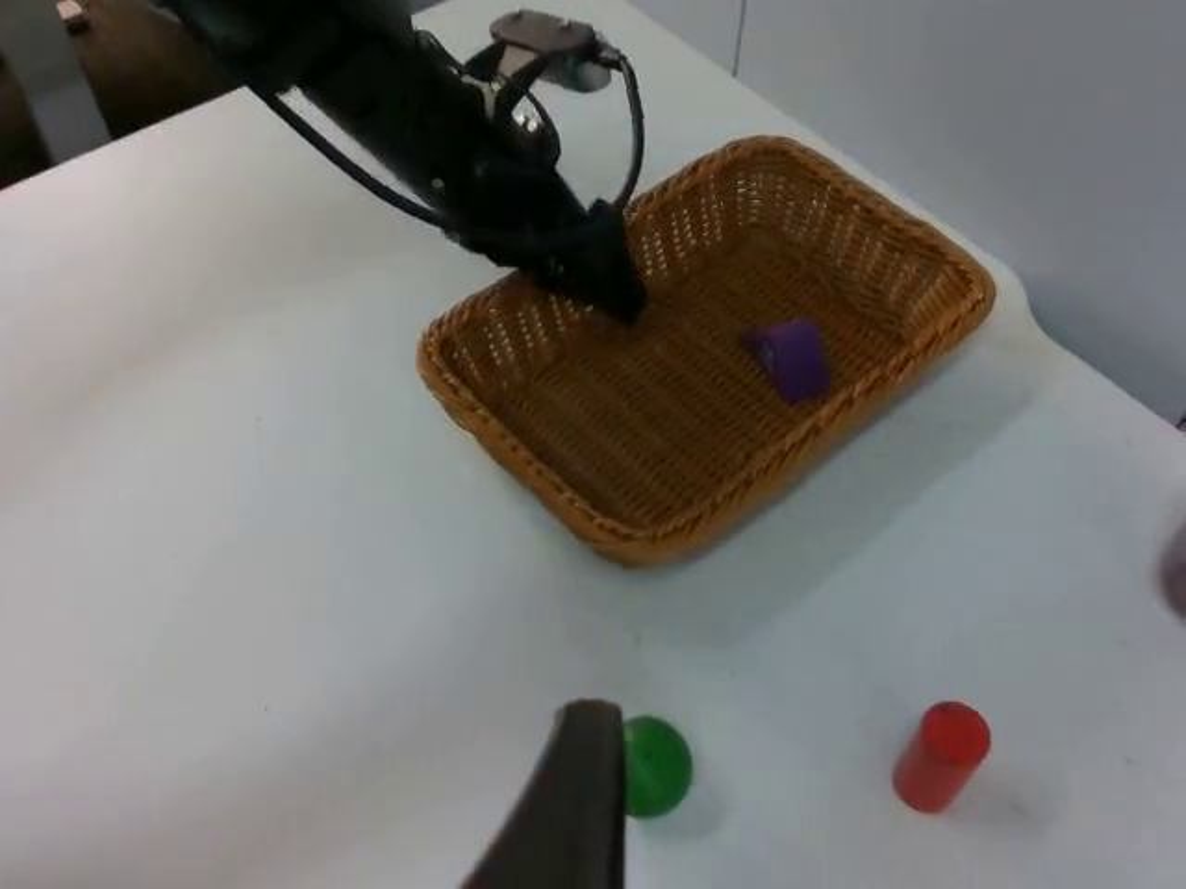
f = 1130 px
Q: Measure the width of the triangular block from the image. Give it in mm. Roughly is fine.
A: The breadth of the triangular block is about 39 mm.
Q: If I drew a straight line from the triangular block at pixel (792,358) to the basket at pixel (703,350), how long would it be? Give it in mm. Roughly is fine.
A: The Euclidean distance from the triangular block to the basket measures 60 mm.
